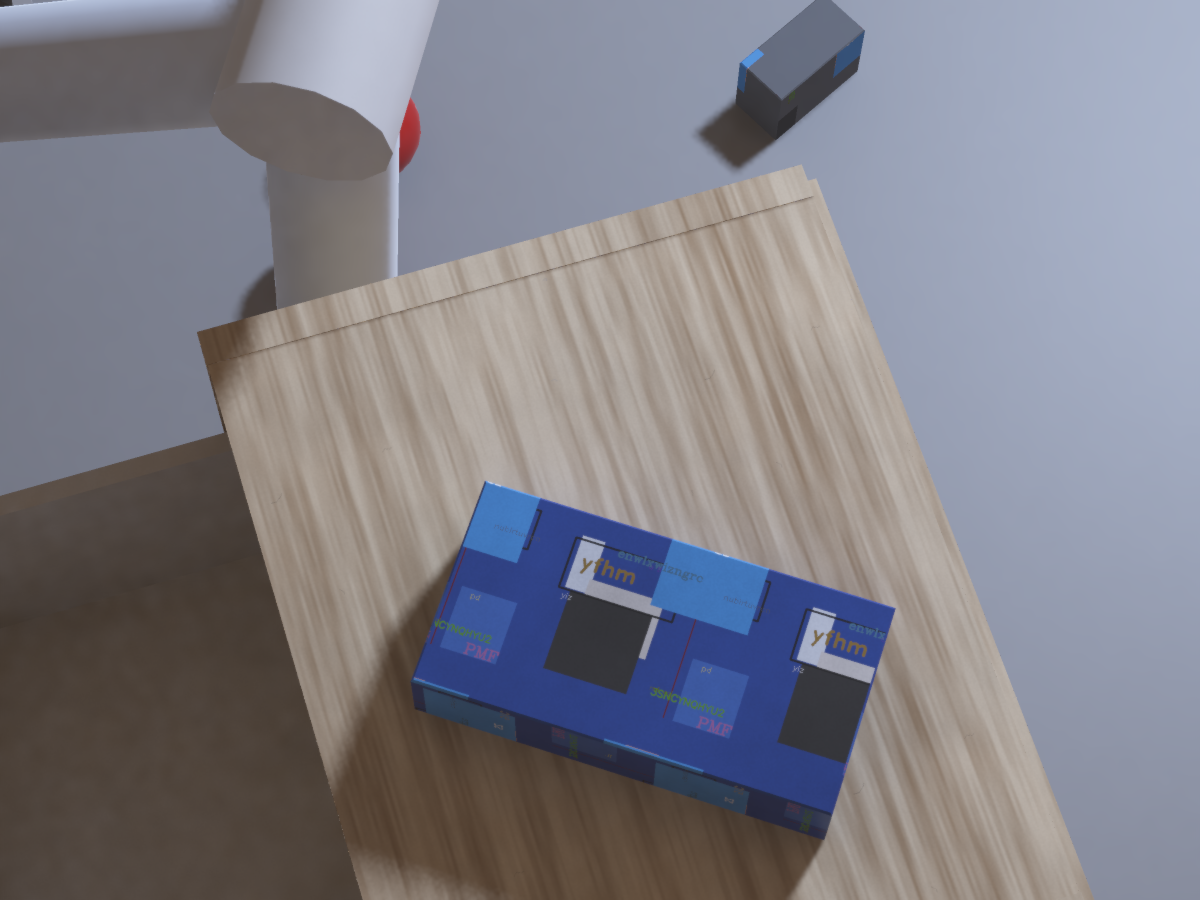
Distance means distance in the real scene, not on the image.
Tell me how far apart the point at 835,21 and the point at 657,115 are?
12.9 cm

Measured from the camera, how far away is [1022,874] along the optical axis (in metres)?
1.034

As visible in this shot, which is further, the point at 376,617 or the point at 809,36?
the point at 809,36

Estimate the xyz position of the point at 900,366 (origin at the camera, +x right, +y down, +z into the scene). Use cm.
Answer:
(18.7, -5.2, 183.2)

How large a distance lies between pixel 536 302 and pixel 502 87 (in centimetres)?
80.9

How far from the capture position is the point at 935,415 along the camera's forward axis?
1.820m

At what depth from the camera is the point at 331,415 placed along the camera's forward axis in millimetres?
1098

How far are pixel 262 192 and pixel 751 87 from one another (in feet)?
1.042

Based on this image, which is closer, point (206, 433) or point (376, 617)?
point (376, 617)

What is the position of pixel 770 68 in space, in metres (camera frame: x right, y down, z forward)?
(0.107, -0.240, 1.852)

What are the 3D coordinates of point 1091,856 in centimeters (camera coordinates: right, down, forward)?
(28.6, 23.7, 171.5)

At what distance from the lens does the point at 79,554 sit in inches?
46.68

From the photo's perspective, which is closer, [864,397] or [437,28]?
[864,397]

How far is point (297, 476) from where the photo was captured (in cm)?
108.8

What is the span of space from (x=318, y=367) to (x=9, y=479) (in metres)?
0.738

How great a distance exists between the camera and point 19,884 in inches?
46.84

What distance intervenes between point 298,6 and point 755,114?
863 mm

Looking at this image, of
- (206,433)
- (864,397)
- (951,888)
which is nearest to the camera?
(951,888)

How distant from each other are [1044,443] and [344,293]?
2.598ft

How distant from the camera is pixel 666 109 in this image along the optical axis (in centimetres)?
190.0

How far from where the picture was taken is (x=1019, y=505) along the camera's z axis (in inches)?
70.79

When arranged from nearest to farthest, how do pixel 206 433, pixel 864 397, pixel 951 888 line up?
pixel 951 888, pixel 864 397, pixel 206 433

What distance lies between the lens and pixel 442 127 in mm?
1893
